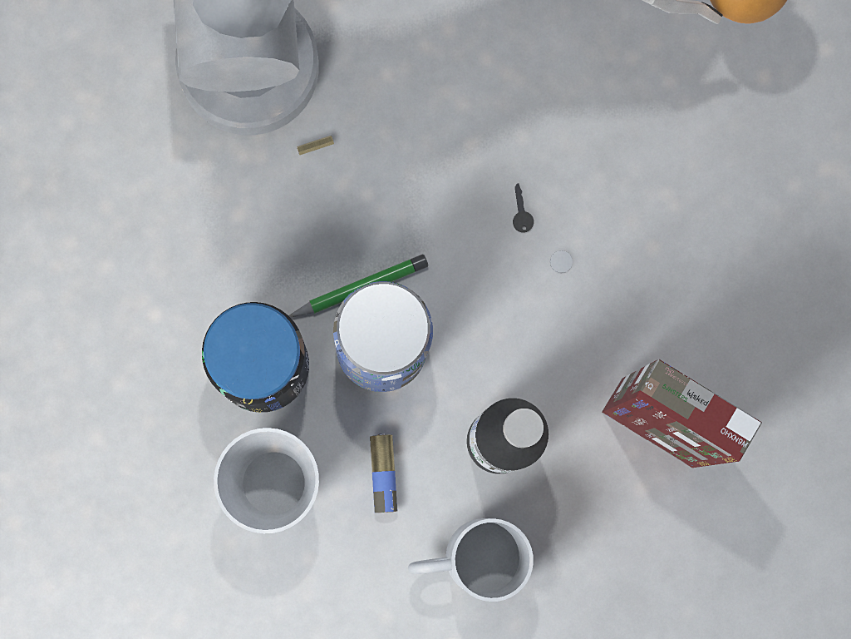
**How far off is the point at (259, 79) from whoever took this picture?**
1.31 metres.

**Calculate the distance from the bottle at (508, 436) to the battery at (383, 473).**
0.23 metres.

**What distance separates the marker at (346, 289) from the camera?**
1.43 metres.

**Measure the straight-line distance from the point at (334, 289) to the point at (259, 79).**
0.23 metres.

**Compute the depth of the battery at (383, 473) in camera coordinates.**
1.40 metres.

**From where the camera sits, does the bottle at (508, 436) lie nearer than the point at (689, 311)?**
Yes.

